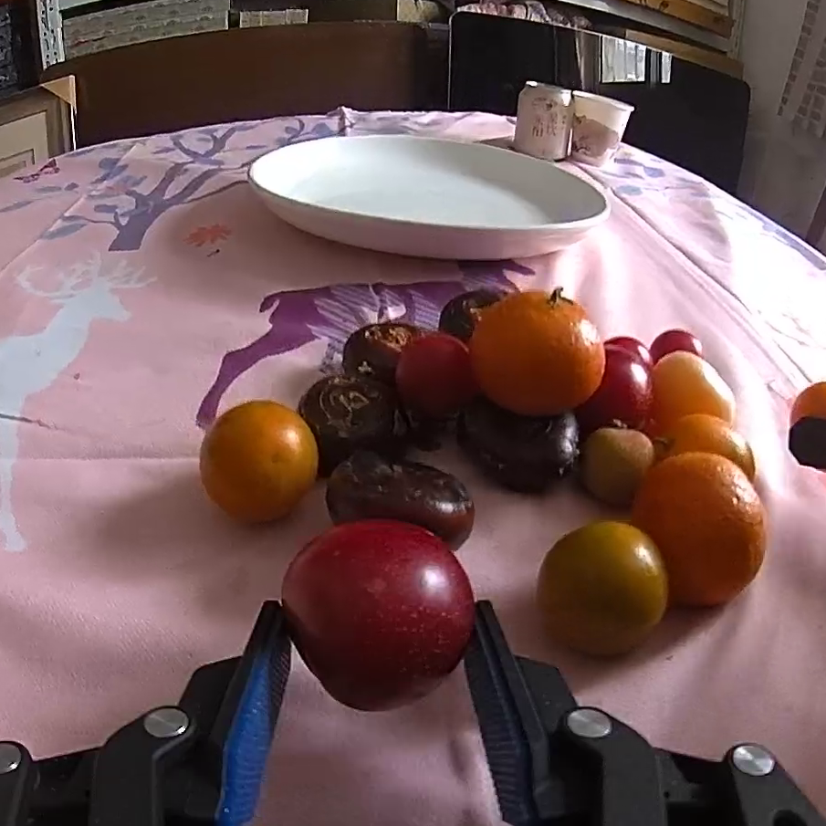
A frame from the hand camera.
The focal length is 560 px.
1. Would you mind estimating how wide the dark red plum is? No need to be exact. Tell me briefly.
In reality, the dark red plum is 36 millimeters wide.
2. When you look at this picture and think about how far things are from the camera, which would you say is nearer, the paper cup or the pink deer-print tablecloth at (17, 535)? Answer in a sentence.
Of the paper cup and the pink deer-print tablecloth, the camera is closer to the pink deer-print tablecloth.
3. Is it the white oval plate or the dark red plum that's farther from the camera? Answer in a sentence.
Out of the white oval plate and the dark red plum, the one further from the camera is the white oval plate.
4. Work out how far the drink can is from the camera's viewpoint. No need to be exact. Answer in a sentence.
The camera's distance to the drink can comes out to 520 millimeters.
